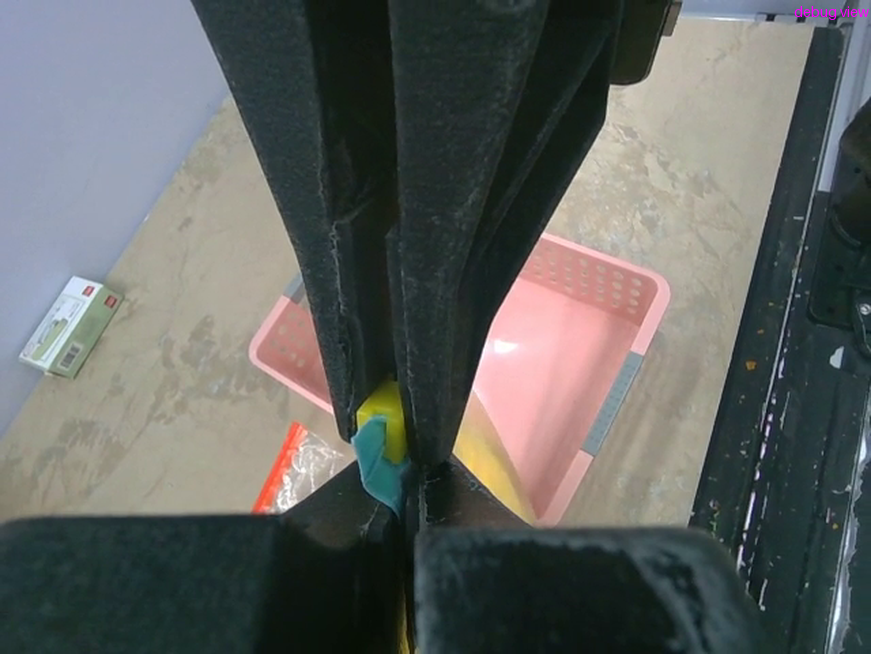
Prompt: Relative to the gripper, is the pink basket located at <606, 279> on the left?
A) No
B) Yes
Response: A

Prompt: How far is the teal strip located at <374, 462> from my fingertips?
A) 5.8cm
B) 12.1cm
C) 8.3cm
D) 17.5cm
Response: A

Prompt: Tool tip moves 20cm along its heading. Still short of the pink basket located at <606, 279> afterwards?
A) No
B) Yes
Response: B

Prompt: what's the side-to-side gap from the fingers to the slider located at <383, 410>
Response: Left by 0.2cm

